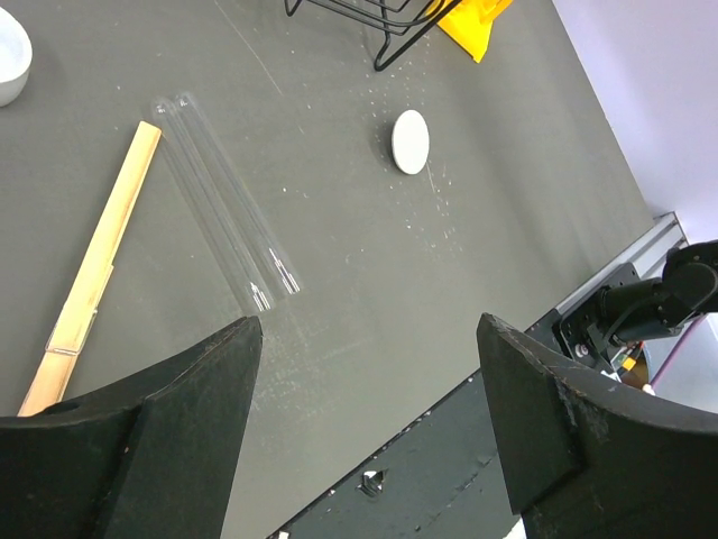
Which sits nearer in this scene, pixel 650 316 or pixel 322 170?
pixel 322 170

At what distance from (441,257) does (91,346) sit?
265 mm

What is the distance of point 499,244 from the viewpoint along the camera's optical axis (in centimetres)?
43.0

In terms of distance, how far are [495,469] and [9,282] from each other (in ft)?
1.134

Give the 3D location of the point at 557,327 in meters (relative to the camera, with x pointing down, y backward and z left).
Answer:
(0.057, -0.436, -0.192)

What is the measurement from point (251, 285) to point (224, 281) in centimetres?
1.7

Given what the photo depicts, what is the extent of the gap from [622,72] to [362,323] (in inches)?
24.71

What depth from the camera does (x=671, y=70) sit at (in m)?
0.622

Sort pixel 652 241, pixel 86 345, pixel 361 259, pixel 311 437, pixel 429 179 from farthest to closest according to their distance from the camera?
pixel 652 241 > pixel 429 179 > pixel 361 259 > pixel 311 437 > pixel 86 345

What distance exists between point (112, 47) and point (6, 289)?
0.159m

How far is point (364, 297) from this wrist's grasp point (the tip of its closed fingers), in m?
0.177

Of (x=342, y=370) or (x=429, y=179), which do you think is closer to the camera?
(x=342, y=370)

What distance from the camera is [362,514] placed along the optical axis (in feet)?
0.920

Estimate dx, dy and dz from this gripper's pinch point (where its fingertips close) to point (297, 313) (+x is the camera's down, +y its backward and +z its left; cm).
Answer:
(1.0, -14.5, 4.6)

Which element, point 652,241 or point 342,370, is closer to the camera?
point 342,370

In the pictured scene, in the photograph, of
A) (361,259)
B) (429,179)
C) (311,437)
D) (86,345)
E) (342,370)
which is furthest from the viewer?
(429,179)

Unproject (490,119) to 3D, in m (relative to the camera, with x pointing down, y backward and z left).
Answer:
(-0.164, -0.476, -0.137)

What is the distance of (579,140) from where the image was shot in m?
0.578

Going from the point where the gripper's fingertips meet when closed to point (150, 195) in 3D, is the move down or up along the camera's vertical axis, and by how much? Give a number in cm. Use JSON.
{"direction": "up", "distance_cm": 6.3}

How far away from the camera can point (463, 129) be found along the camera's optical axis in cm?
44.5

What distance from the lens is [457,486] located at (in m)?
0.324

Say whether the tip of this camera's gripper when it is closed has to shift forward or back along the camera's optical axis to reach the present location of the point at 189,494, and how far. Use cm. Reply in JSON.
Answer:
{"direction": "back", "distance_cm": 5.7}

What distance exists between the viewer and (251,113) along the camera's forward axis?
31.2cm

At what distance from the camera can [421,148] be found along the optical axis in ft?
1.266

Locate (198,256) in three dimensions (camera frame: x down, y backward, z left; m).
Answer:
(-0.008, -0.267, 0.102)

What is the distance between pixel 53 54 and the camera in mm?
249

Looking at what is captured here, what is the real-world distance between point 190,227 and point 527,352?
0.224 m
